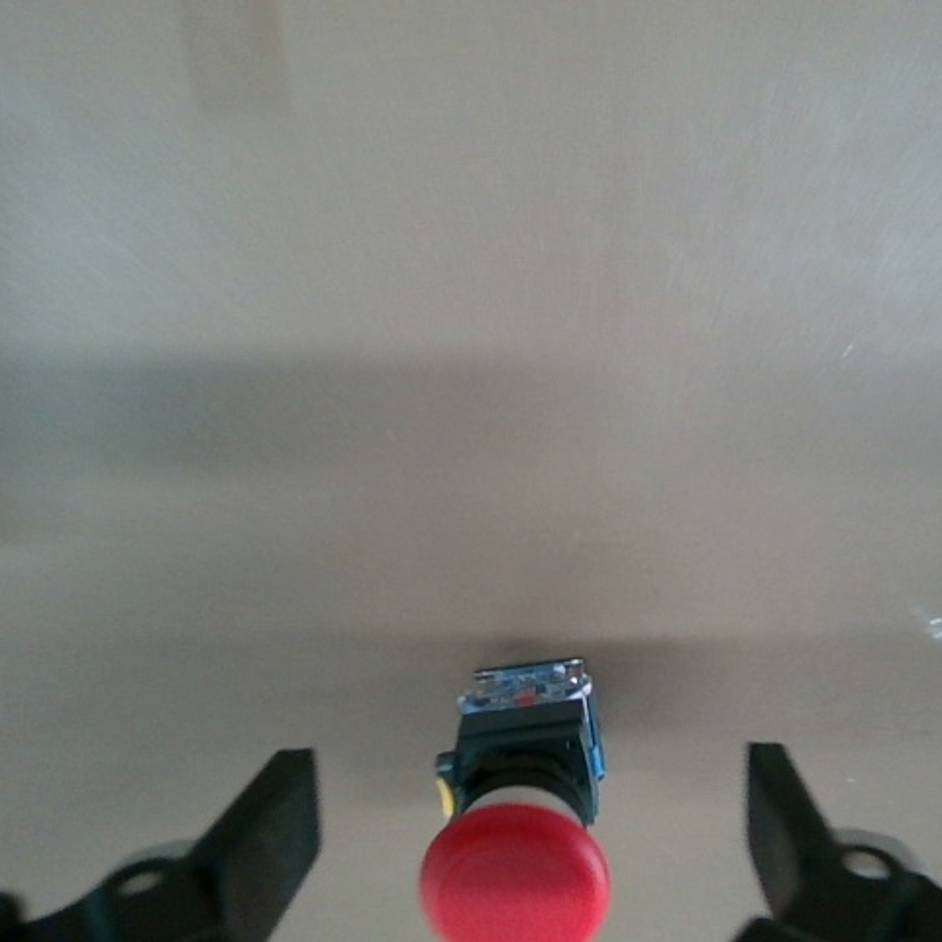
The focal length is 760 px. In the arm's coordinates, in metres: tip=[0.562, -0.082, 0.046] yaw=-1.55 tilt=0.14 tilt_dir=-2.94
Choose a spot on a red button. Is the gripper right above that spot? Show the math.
Red button: at (513, 872)
Where the gripper would land: (535, 767)
Gap right in the picture ~ -0.004 m
Gap up in the picture ~ -0.012 m
Picture right, in the arm's axes = (cos(yaw), sin(yaw)) = (cos(-1.55), sin(-1.55)) = (0.021, -1.000)
Picture up, in the arm's axes = (-sin(yaw), cos(yaw)) = (1.000, 0.021)
Move = gap right * picture right + gap up * picture up = -0.004 * (0.021, -1.000) + (-0.012) * (1.000, 0.021) = (-0.012, 0.004) m
Goal = tip + move = (0.562, -0.082) + (-0.012, 0.004) = (0.550, -0.078) m
Distance to move = sqrt((-0.012)**2 + 0.004**2) = 0.013 m
Lined up (within 0.02 m)? 0.013 < 0.02, so yes
